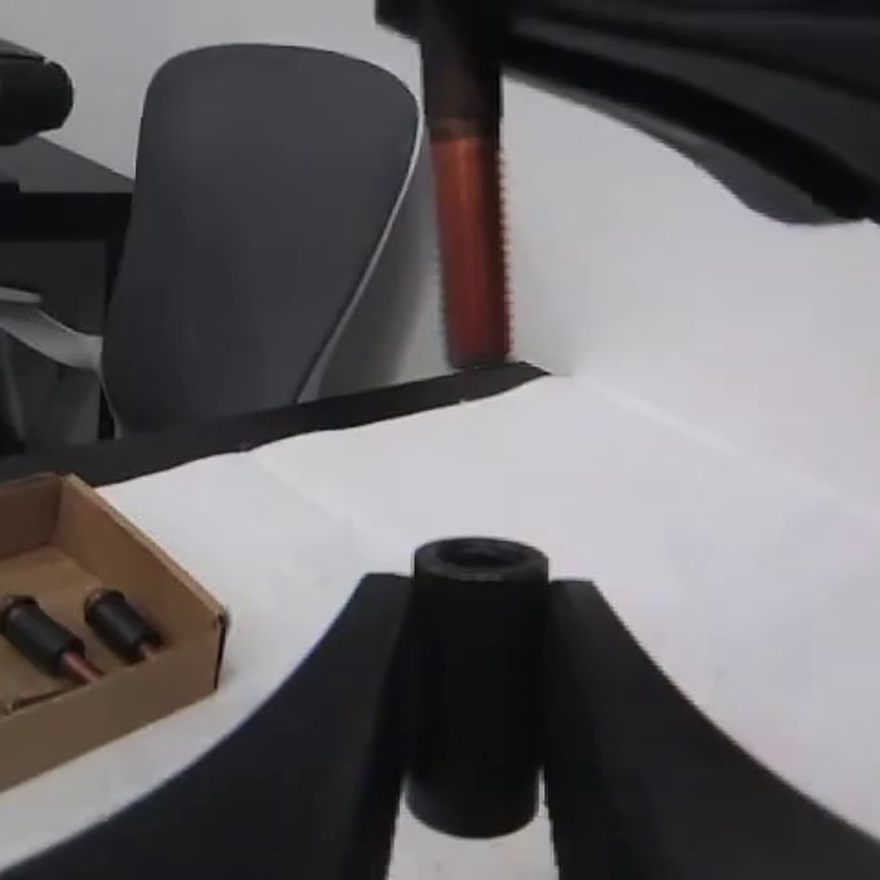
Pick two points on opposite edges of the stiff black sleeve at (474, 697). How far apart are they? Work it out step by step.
Physical size: about 3.6 cm
Opposite edges: (468, 836), (483, 538)
Apparent size = sqrt((483 - 468)^2 + (836 - 538)^2) = 298 px
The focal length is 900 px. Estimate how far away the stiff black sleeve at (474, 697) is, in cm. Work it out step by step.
Distance = focal length * physical size / apparent size = 900 * 3.6 / 298 = 10.9 cm
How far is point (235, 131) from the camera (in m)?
1.076
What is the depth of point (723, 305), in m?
0.808
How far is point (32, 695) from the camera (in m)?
0.398
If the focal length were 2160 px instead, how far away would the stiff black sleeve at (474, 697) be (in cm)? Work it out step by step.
Distance = focal length * physical size / apparent size = 2160 * 3.6 / 298 = 26.1 cm
